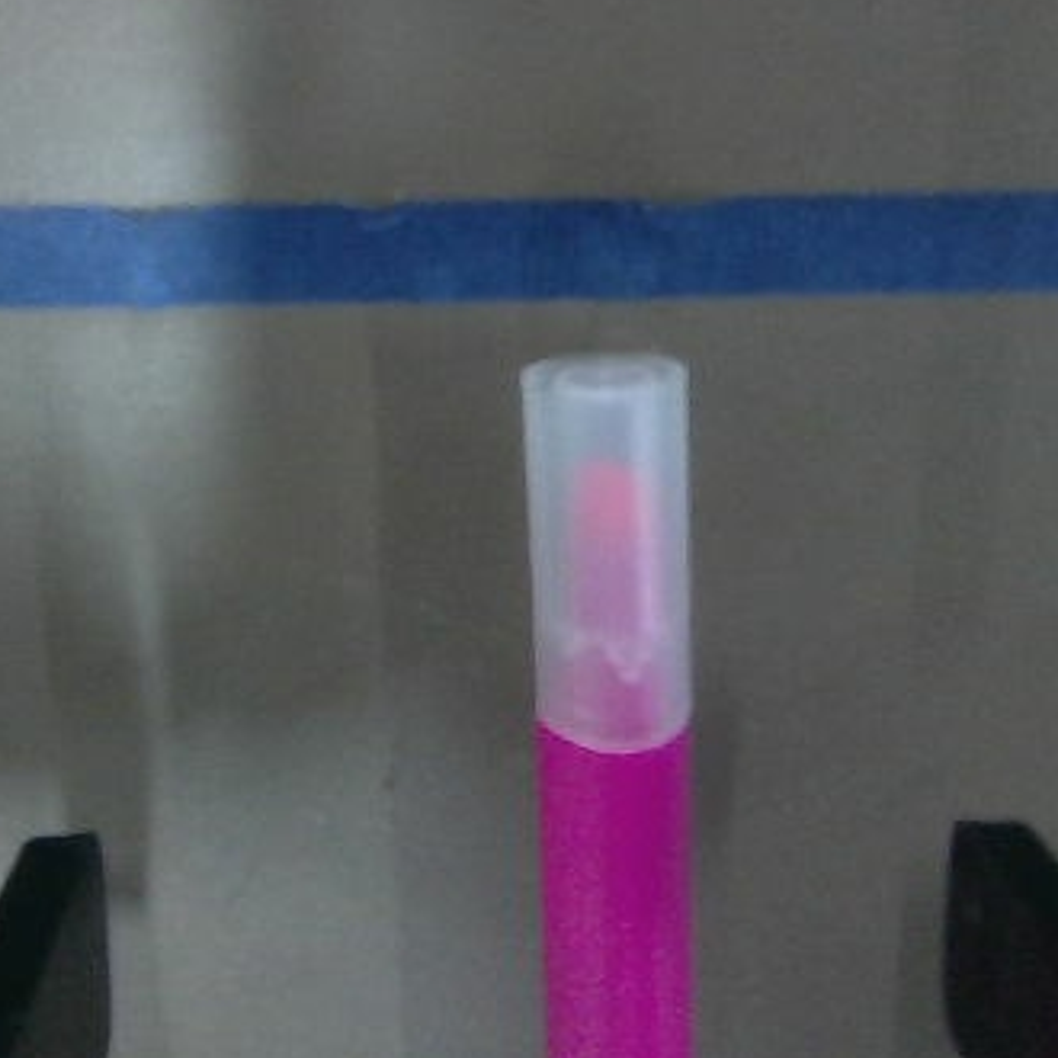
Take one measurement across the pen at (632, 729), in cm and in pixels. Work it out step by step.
Real size ≈ 1.5 cm
Edges: (540, 731), (687, 728)
Size in the image = √((687 − 540)² + (731 − 728)²) = 147 px
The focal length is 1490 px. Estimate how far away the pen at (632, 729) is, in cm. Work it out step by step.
Distance from the camera = focal length × real size / size in the image = 1490 × 1.5 / 147 = 15.2 cm
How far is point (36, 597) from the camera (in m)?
0.151
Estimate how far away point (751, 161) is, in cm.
14.5
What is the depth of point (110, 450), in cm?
14.8
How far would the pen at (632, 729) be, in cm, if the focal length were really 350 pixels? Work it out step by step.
Distance from the camera = focal length × real size / size in the image = 350 × 1.5 / 147 = 3.6 cm
